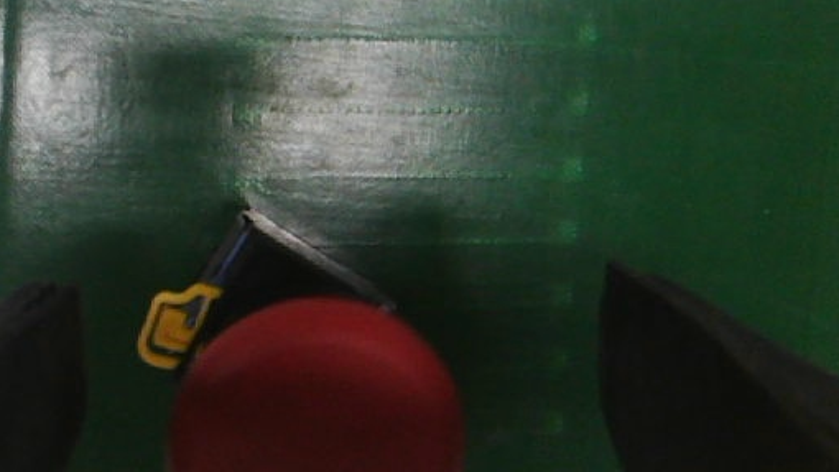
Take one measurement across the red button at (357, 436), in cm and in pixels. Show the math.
True span ≈ 4.6 cm
Edge pixels: (170, 436), (463, 436)
Apparent span = 463 - 170 = 293 px
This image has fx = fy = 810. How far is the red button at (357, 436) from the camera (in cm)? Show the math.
Depth = focal length × true span / apparent span = 810 × 4.6 / 293 = 12.7 cm
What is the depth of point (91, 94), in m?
0.17
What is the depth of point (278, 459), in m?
0.12
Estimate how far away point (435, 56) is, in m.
0.18
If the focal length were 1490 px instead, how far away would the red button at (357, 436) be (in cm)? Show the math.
Depth = focal length × true span / apparent span = 1490 × 4.6 / 293 = 23.4 cm
